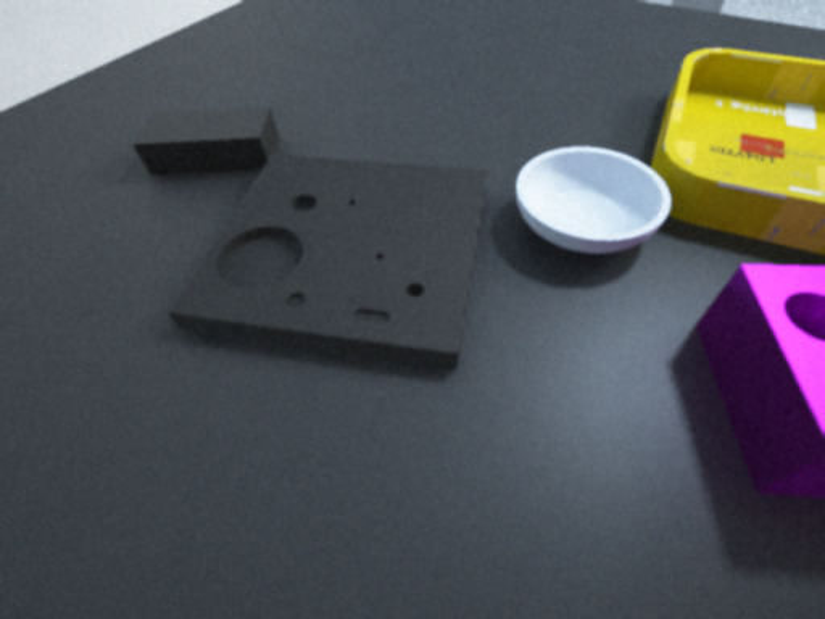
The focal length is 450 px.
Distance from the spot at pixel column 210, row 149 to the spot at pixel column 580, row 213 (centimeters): 27.5
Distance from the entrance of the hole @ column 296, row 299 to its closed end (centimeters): 0.3
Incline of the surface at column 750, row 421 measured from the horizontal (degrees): 90
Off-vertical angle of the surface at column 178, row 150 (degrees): 1
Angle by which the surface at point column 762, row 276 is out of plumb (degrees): 90
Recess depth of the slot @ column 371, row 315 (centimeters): 0.3
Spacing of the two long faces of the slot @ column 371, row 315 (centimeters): 0.8
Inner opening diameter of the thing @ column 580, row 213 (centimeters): 8.3
